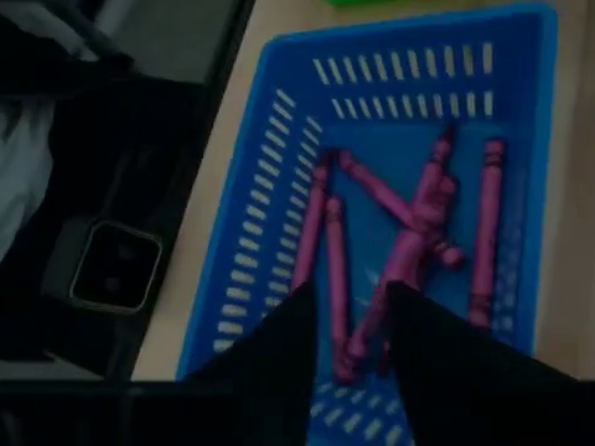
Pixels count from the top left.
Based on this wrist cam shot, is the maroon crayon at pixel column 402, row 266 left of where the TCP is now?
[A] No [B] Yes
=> A
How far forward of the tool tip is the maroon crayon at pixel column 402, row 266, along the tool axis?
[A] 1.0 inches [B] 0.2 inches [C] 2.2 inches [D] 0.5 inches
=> C
